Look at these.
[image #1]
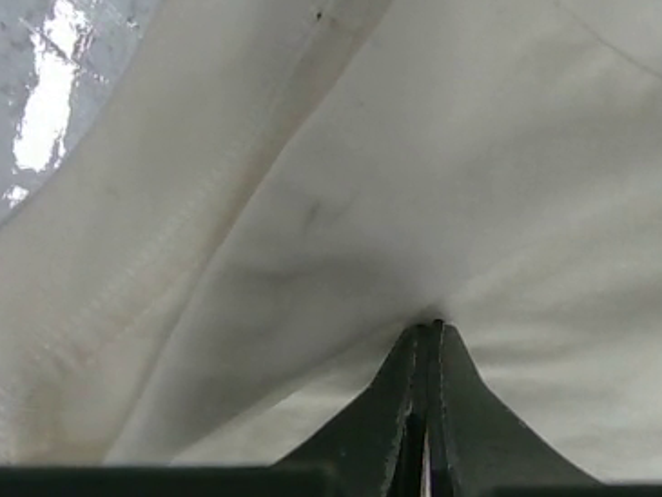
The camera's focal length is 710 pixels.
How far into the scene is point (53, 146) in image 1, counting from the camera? Around 12.6 centimetres.
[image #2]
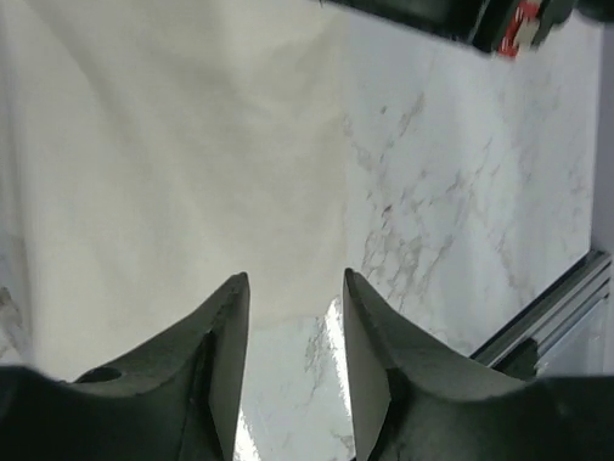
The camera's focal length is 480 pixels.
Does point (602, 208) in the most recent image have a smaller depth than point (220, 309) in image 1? No.
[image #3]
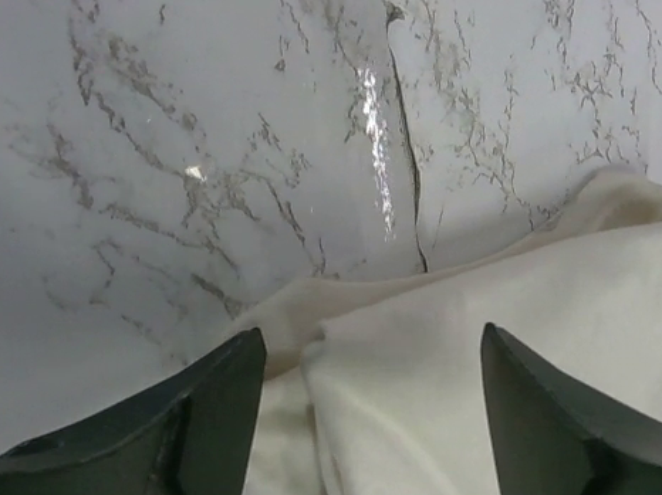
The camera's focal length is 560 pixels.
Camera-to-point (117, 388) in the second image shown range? Around 6.5 centimetres.
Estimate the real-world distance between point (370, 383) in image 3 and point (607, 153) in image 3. Around 14.6 centimetres.
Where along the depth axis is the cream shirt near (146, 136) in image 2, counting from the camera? Around 26.1 centimetres.
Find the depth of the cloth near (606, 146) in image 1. Around 13.5 centimetres.
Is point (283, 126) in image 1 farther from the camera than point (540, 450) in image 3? Yes.
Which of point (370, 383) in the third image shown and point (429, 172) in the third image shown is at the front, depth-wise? Point (370, 383) in the third image shown.
